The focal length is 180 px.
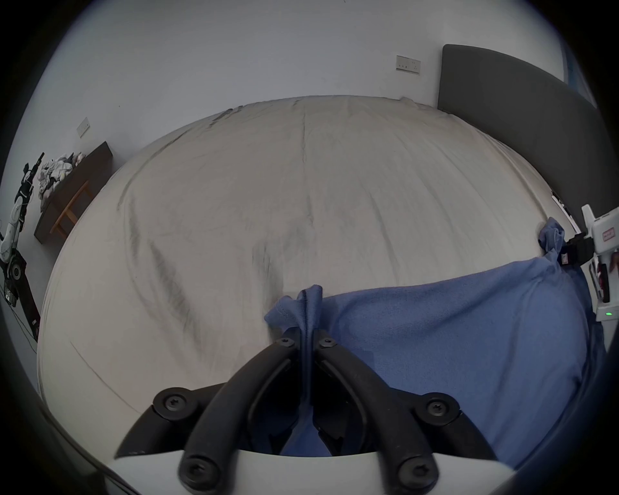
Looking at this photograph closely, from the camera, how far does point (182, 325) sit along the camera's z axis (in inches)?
4.90

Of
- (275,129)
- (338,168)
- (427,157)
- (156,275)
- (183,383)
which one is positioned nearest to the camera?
(183,383)

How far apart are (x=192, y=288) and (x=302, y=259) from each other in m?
0.106

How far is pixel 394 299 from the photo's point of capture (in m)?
0.135

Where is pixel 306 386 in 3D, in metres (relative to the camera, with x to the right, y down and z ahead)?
(-0.002, 0.071, 0.077)

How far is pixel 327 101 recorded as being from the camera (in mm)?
630

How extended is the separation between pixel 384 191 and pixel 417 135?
30.1 centimetres

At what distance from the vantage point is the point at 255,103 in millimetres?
740

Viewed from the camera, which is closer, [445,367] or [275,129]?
[445,367]

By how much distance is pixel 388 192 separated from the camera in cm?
20.7

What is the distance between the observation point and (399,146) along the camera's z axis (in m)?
0.296

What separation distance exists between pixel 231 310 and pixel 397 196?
0.703 feet

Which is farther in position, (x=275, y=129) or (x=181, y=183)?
(x=275, y=129)

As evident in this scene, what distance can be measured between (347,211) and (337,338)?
0.127 m

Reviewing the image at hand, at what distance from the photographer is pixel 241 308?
13.4 centimetres

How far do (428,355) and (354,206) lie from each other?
16.1 cm

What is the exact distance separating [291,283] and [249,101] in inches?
41.64

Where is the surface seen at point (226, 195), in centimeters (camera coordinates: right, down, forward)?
(-11.4, -7.2, 22.8)

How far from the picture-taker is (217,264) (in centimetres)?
16.0

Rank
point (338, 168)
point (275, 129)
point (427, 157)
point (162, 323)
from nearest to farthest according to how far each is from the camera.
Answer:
point (162, 323)
point (338, 168)
point (427, 157)
point (275, 129)

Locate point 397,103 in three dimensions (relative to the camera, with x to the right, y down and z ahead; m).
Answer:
(0.433, -0.719, 0.655)

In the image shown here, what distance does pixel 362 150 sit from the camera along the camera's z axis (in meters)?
0.283

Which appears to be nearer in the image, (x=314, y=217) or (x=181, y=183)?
(x=314, y=217)
